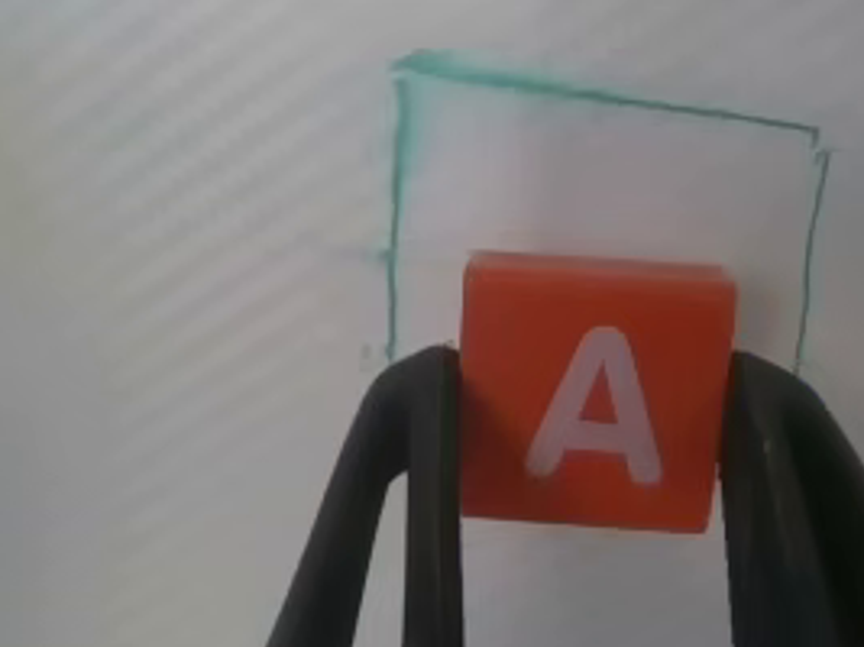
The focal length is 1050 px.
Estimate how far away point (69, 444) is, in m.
0.158
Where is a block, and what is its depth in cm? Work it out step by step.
Pixel: (600, 396)
Endpoints: (585, 524), (602, 259)
Size in pixels = √((602 - 585)² + (524 - 259)²) = 266 px
Physical size ≈ 2.9 cm
Depth = focal length × physical size / size in pixels = 1050 × 2.9 / 266 = 11.4 cm
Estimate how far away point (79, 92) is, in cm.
14.1
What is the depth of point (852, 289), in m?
0.144
